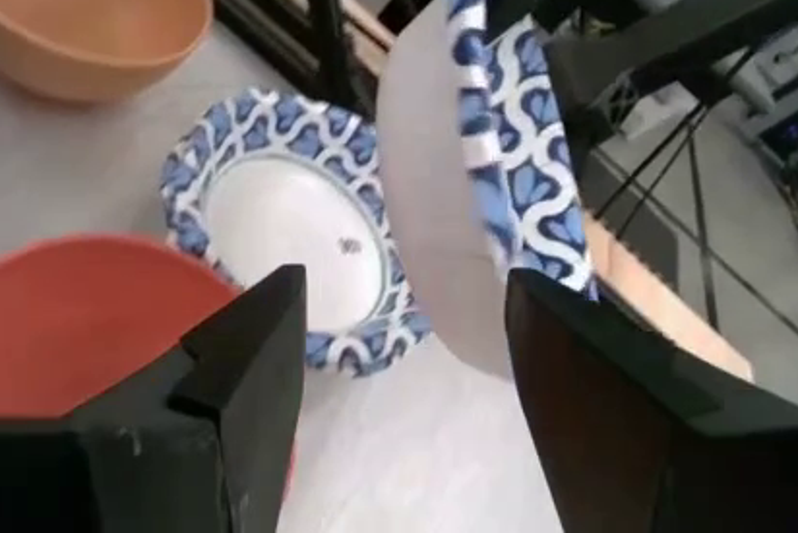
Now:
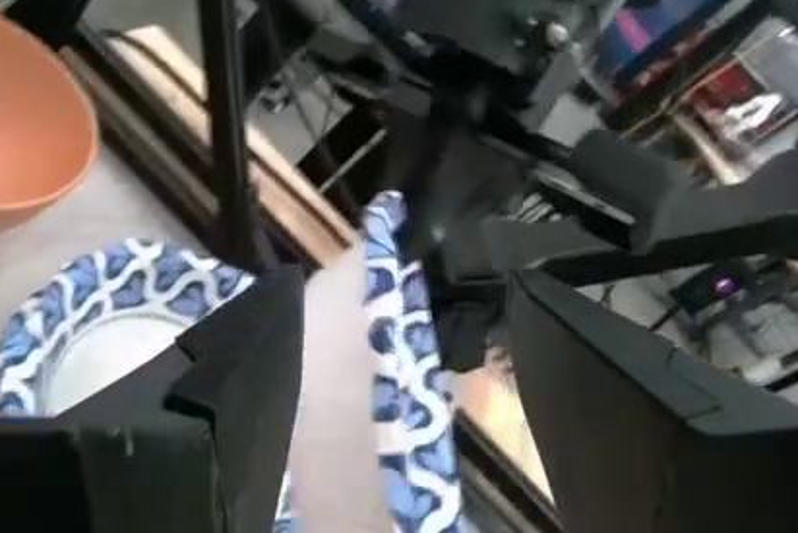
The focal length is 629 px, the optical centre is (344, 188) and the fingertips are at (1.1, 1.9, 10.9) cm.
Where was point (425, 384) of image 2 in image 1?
[549, 156]
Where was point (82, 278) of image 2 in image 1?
[218, 122]
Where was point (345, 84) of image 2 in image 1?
out of view
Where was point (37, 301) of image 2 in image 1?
[187, 143]
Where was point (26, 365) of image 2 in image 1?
[190, 191]
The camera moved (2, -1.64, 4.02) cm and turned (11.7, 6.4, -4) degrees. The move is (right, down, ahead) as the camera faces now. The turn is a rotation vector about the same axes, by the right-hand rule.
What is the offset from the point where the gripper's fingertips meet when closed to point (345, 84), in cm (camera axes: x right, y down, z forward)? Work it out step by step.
Match in image 1: out of view, so can't triangulate
Depth: about 34.2 cm
Right of the camera = (x - centre x) * depth / focal length = (345 - 344) * 34.2 / 629 = 0.1 cm
Down from the camera = (y - centre y) * depth / focal length = (84 - 188) * 34.2 / 629 = -5.7 cm
Offset = (right, down, depth) - fingertips = (0.1, -5.7, 34.2) - (1.1, 1.9, 10.9) = (-1.0, -7.6, 23.3) cm
Between the fingers? no
